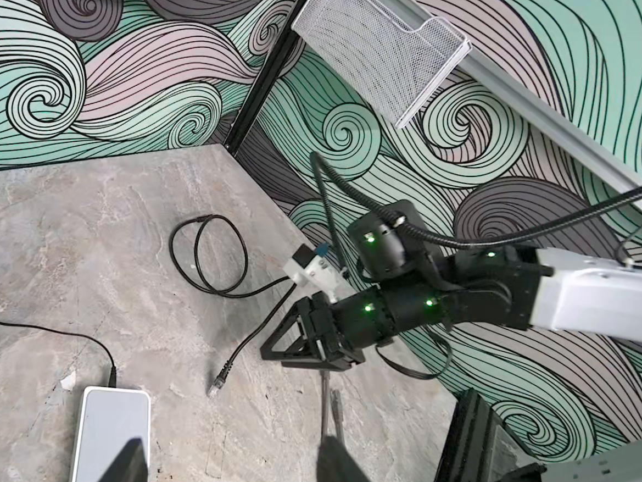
Checking: how far is point (491, 473) from my camera right now? Looks like 69.4cm.
Checking: how far is point (480, 390) from my camera right now? Looks like 83.6cm.
Checking: how far is point (194, 276) from my camera right now? Looks like 55.3cm.
Checking: how far is point (139, 280) from my camera right now? Looks like 48.0cm.
Checking: how far is point (324, 16) from my camera right now? Looks like 68.5cm.
